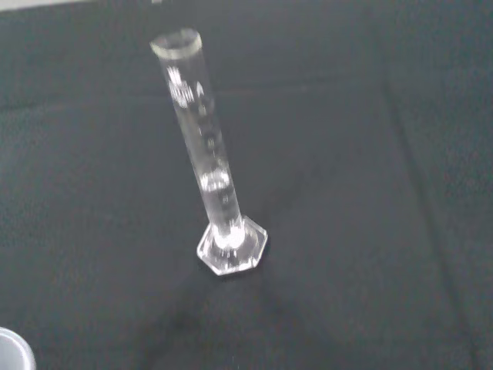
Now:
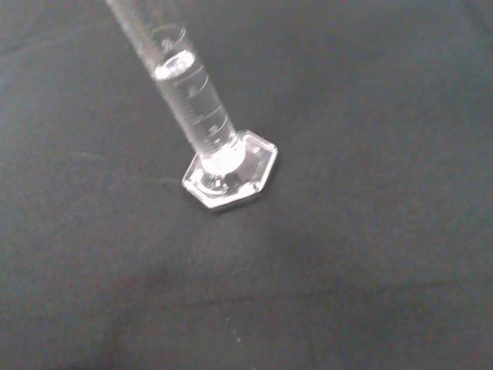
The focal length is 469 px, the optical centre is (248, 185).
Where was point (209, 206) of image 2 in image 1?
[218, 274]
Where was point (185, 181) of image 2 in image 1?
[199, 251]
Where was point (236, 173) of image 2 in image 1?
[238, 249]
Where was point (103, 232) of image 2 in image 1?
[132, 283]
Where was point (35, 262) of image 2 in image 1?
[75, 302]
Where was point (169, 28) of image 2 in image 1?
[218, 159]
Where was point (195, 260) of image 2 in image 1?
[207, 312]
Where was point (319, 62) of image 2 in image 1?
[298, 169]
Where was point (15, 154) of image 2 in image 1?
[45, 206]
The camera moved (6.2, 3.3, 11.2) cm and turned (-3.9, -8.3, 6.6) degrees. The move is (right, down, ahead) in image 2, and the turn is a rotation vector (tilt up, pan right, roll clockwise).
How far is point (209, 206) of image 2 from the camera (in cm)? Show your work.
Same point in image 1: (218, 274)
Lens distortion: small
Corrected for the turn = (218, 274) rotated by (3.9, 8.3, -6.6) degrees = (294, 240)
Disparity in x = 294 - 209 = 85 px
Pixels from centre = 294 - 248 = 46 px
Depth = (focal length · move right - pixels from centre · move ahead) / disparity = (469 · 6.2 - 46 · 11.2) / 85 = (2907.8 - 515.2) / 85 = 2392.6 / 85 = 28.1 cm
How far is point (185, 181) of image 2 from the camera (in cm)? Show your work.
Same point in image 1: (199, 251)
Lens distortion: small
Corrected for the turn = (199, 251) rotated by (3.9, 8.3, -6.6) degrees = (273, 220)
Disparity in x = 273 - 185 = 88 px
Pixels from centre = 273 - 248 = 25 px
Depth = (focal length · move right - pixels from centre · move ahead) / disparity = (469 · 6.2 - 25 · 11.2) / 88 = (2907.8 - 280) / 88 = 2627.8 / 88 = 29.9 cm
